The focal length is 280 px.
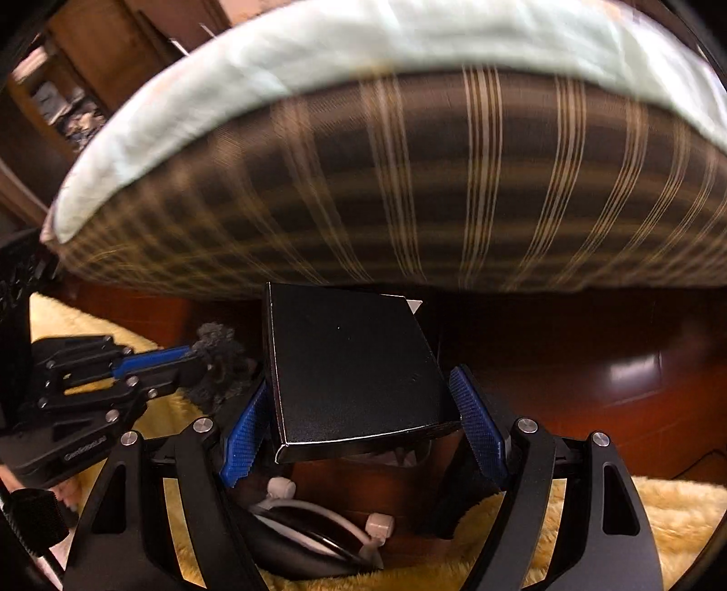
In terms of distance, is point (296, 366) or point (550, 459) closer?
point (550, 459)

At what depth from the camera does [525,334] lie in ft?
1.482

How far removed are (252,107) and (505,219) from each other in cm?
13.2

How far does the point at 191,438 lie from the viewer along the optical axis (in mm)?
63

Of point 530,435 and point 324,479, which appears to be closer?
point 530,435

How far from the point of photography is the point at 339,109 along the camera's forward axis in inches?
3.71

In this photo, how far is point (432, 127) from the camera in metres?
0.093

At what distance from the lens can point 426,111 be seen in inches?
3.50

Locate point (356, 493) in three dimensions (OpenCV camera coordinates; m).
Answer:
(-0.010, 0.341, 0.407)

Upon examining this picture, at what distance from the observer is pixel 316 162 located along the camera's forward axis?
0.114 m

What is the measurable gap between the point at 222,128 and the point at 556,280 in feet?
0.766

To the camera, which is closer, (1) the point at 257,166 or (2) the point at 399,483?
(1) the point at 257,166

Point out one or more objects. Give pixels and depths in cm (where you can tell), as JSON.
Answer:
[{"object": "white cable", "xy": [318, 518]}, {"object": "flat black box", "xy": [350, 373], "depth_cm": 10.2}, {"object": "dark red wooden floor", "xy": [591, 364], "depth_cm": 39.8}]

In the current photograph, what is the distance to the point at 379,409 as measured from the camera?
0.309 feet

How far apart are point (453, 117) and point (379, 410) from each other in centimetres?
11.4

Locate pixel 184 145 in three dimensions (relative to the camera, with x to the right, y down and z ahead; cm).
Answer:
(-9.7, -8.4, 11.3)

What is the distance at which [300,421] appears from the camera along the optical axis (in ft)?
0.266
